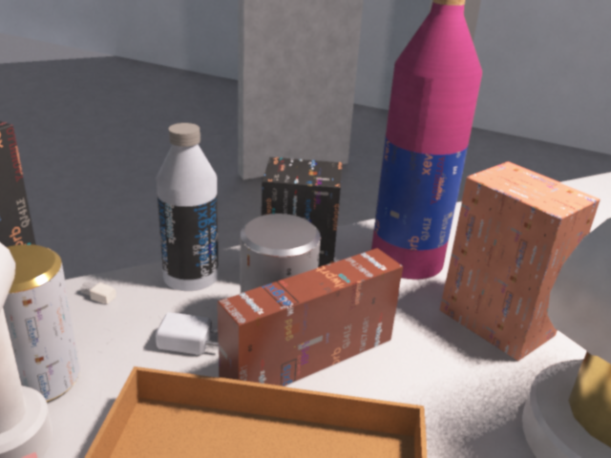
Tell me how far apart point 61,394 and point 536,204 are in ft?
1.436

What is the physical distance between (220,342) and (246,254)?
8.2 centimetres

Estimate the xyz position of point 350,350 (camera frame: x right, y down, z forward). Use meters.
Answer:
(0.043, 0.115, 0.578)

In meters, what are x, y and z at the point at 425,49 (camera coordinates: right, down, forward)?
(0.116, -0.174, 0.595)

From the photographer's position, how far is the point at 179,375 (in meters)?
0.502

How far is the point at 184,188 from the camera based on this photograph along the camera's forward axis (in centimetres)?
60.1

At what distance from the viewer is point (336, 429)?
50.3 cm

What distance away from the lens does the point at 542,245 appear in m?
0.536

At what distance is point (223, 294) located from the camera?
661 mm

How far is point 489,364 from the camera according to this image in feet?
1.930

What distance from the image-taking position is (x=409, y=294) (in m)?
0.680

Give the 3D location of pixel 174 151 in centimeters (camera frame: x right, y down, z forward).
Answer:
(-12.9, -7.7, 60.2)

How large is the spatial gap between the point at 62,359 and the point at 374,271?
0.278 metres

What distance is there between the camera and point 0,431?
439 millimetres

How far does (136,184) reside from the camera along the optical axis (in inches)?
111.28

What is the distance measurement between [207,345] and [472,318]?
0.266m

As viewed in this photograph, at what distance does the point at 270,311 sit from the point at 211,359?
11.1 centimetres
